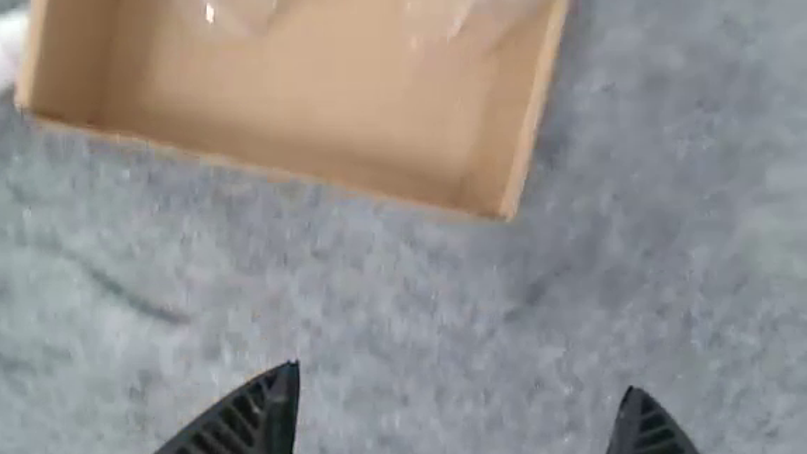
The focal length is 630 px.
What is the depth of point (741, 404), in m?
0.269
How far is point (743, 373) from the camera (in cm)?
26.8
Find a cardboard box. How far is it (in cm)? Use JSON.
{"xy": [326, 100], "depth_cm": 25.7}
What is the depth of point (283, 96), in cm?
25.7
